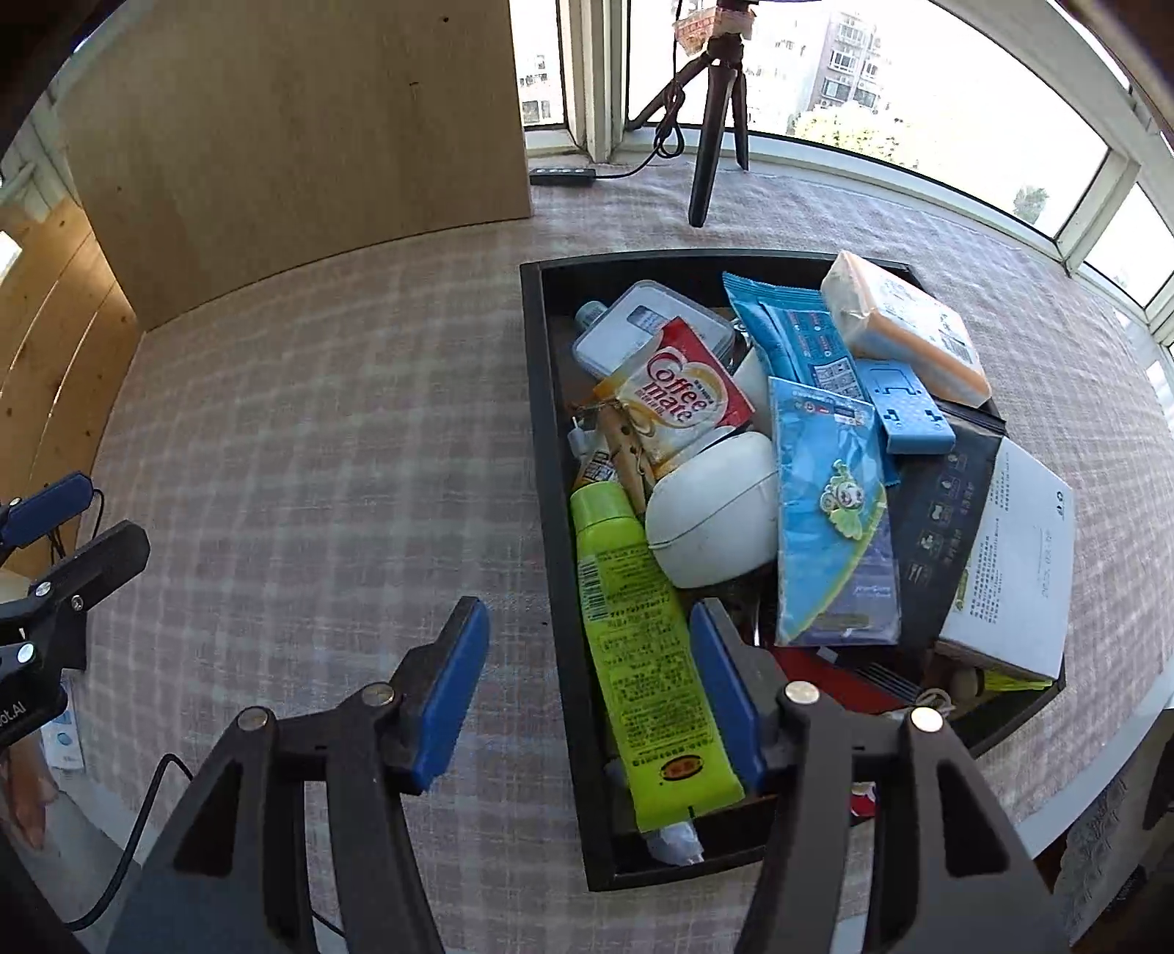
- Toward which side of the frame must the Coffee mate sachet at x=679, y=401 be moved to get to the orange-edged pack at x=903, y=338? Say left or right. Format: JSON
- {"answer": "right"}
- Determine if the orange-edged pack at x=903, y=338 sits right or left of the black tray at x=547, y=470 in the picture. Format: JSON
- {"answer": "right"}
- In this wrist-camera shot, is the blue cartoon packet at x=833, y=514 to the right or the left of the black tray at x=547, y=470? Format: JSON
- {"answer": "right"}
